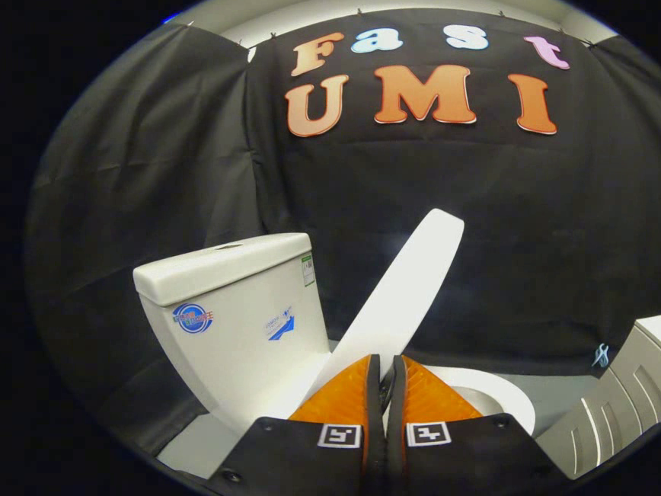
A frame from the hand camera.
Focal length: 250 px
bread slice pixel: Not found.
